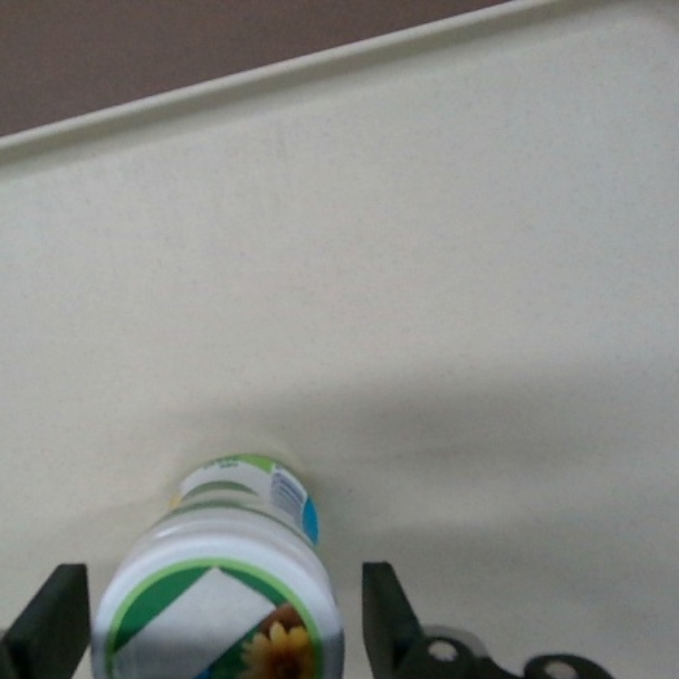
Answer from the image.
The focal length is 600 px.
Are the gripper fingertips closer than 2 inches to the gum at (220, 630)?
yes
